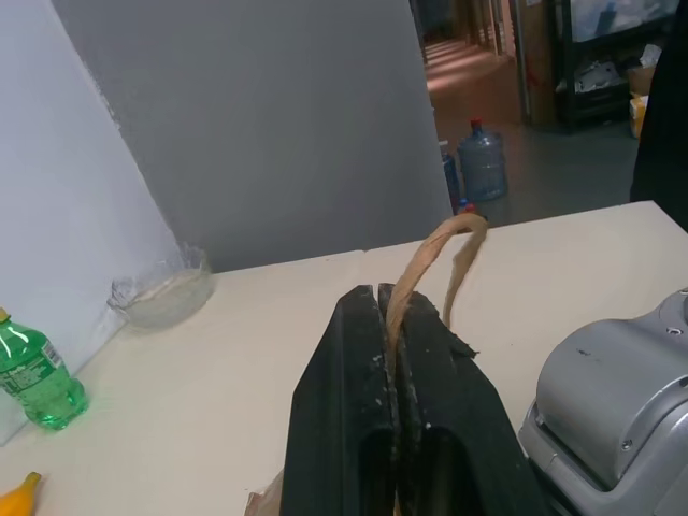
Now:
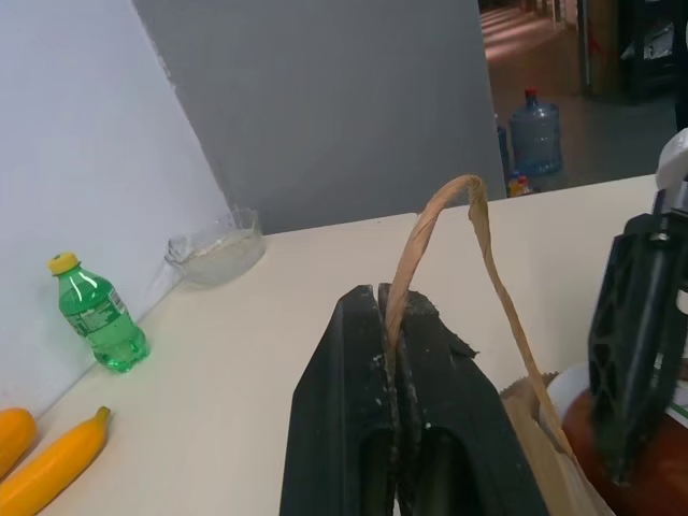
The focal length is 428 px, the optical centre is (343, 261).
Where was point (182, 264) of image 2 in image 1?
[125, 309]
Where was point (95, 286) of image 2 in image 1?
[26, 340]
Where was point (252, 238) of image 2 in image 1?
[199, 278]
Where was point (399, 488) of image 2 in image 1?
on the gripper
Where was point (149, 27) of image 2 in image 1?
[91, 67]
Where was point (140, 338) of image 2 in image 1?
[78, 391]
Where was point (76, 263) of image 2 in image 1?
[6, 317]
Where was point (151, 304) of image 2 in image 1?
[92, 352]
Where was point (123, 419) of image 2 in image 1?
[57, 481]
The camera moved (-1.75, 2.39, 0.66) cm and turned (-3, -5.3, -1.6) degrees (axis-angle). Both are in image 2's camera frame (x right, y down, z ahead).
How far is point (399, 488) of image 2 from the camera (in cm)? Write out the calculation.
Same point in image 1: it moves with the camera, so can't triangulate
Depth by eye ≈ 6.4 cm
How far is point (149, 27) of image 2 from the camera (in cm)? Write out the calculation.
Same point in image 1: (91, 67)
Lens distortion: small
Without the rotation = (91, 67) rotated by (3, 5.3, 1.6) degrees = (142, 43)
Parallax in y = 43 - 27 = 16 px
Pixels from centre = 43 - 261 = -218 px
Depth = (focal length * move down - pixels from centre * move ahead) / parallax = (428 * 2.39 - (-218) * 0.66) / 16 = (1022.92 - (-143.88)) / 16 = 1166.8 / 16 = 72.9 cm
